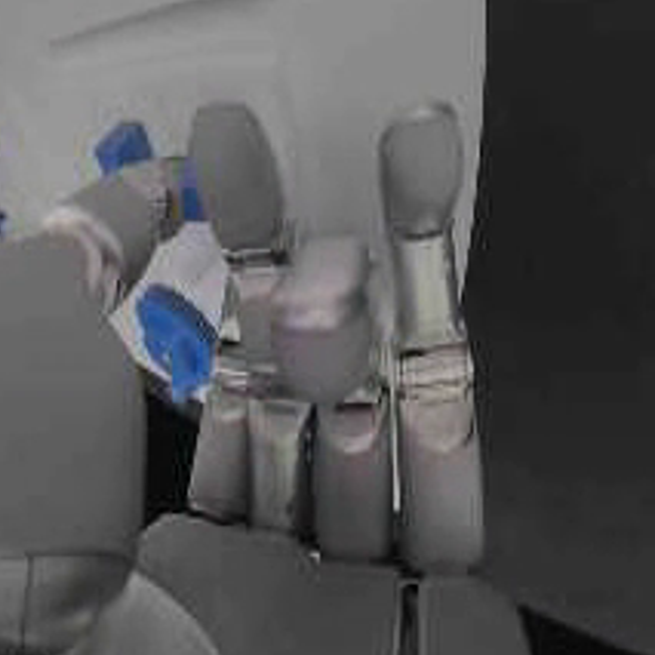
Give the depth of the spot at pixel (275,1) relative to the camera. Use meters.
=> The depth is 0.096 m.
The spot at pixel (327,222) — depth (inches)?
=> Looks like 5.4 in.
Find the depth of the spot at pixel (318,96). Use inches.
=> It's roughly 4.3 in from the lens.
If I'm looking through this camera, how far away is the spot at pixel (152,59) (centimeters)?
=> Roughly 11.8 cm from the viewpoint.
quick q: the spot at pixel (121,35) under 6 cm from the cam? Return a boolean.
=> false
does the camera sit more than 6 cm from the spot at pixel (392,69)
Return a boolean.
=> true
